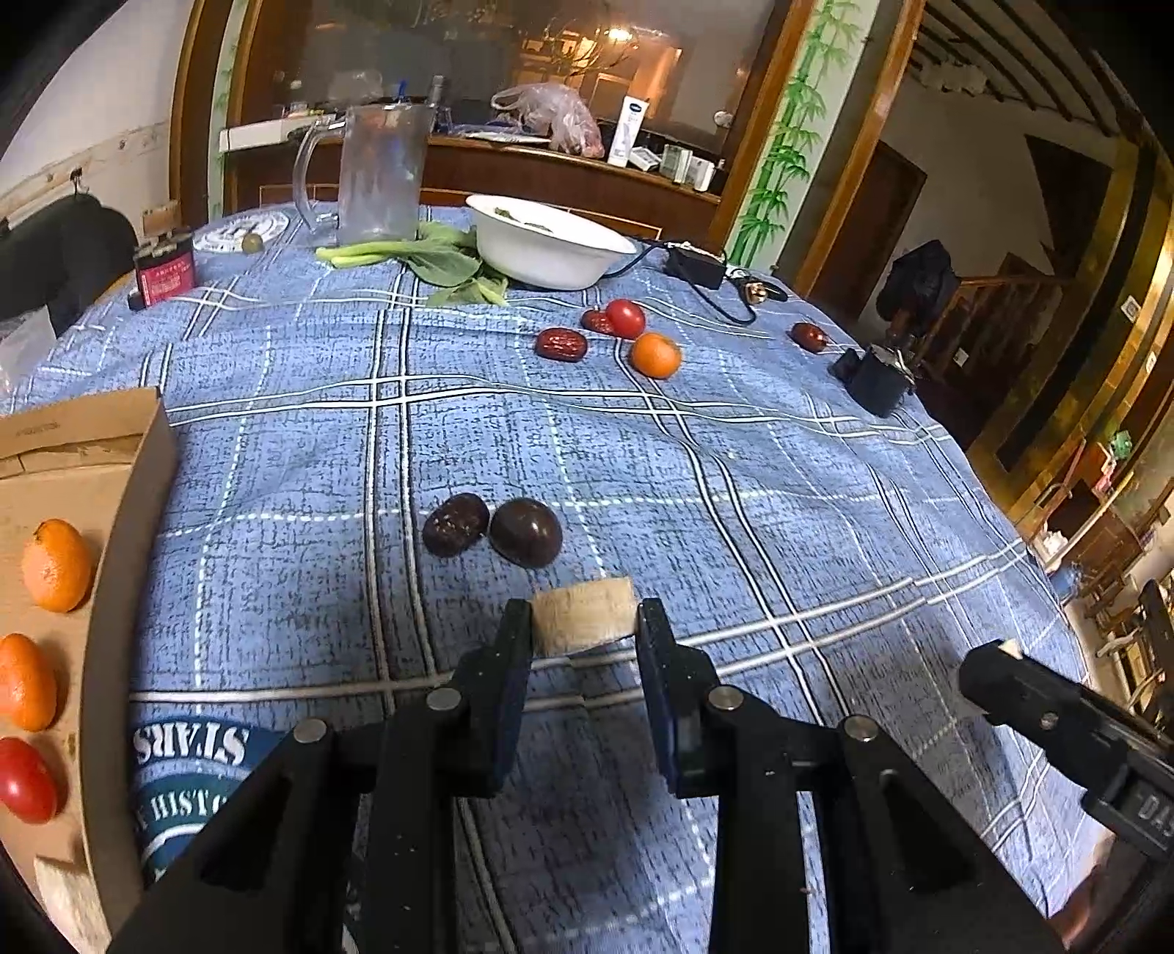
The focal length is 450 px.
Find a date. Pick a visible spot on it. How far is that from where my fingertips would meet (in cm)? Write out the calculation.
Where the fingertips would meet: at (584, 611), depth ~ 13.1 cm
Date: at (556, 343), depth ~ 26.6 cm
Forward = object depth - fingertip depth = 26.6 - 13.1 = 13.5 cm
Right of the fingertips ~ -1.7 cm
Down from the fingertips ~ -12.7 cm
Straight-line distance = sqrt(forward**2 + right**2 + down**2) = sqrt(13.5**2 + (-1.7)**2 + (-12.7)**2) = 18.6 cm
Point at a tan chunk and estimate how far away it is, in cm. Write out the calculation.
Location: (577, 617)
Edges: (533, 626), (637, 606)
Size in the image = sqrt((637 - 533)**2 + (626 - 606)**2) = 106 px
Real size ~ 2.8 cm
Distance = focal length * real size / size in the image = 450 * 2.8 / 106 = 11.9 cm
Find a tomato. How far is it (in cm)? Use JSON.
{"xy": [625, 316], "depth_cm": 30.6}
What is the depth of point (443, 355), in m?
0.25
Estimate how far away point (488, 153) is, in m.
0.68
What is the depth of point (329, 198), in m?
0.73
